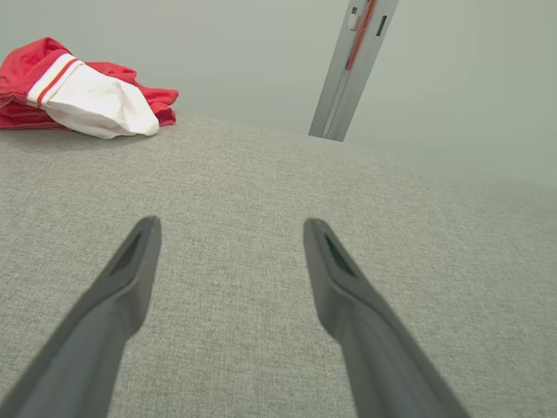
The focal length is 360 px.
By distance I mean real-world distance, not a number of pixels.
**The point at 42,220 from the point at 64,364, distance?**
~8.2 in

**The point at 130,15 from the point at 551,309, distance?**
~29.3 in

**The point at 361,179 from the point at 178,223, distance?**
~8.1 in

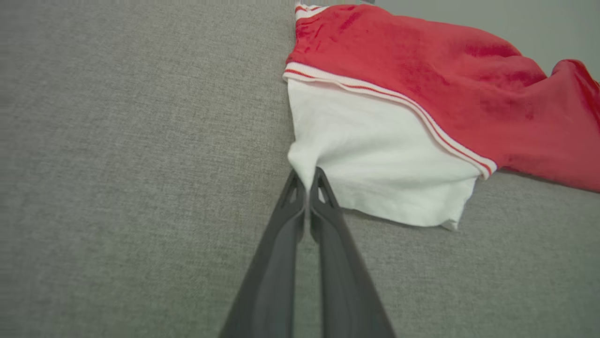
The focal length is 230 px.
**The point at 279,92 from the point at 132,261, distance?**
~4.8 in

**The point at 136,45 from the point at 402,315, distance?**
~8.8 in

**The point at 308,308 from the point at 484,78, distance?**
~10.2 in

